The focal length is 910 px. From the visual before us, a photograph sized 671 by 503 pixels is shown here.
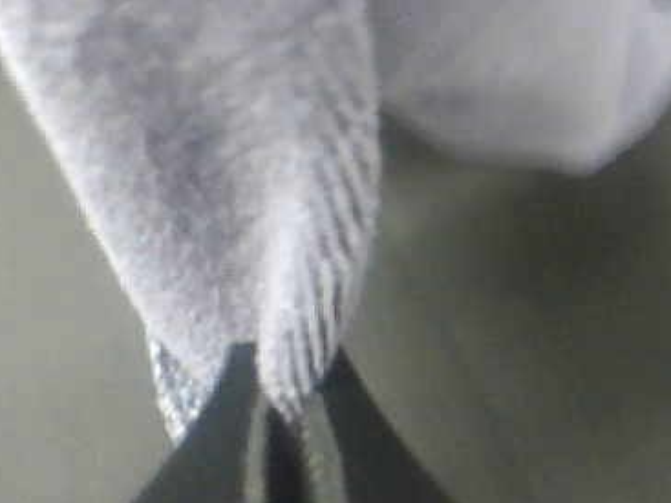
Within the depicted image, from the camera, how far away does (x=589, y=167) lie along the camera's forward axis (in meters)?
0.250

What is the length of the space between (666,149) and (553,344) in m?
0.062

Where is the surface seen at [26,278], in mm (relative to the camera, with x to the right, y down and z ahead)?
(-86, 8, 252)

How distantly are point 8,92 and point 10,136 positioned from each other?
0.014m

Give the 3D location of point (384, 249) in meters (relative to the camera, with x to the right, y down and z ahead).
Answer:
(0.013, -0.001, 0.248)

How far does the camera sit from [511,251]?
0.808 feet

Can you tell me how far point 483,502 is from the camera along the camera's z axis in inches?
9.24

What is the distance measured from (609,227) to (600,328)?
2.7 centimetres

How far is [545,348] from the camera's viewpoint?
0.790ft

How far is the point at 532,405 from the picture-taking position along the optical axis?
0.238 metres

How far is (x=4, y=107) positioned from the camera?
0.868 feet

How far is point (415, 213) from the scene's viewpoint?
0.820 ft

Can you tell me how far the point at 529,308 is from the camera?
0.243 metres

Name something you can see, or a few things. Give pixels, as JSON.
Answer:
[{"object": "cloth", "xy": [187, 110]}]
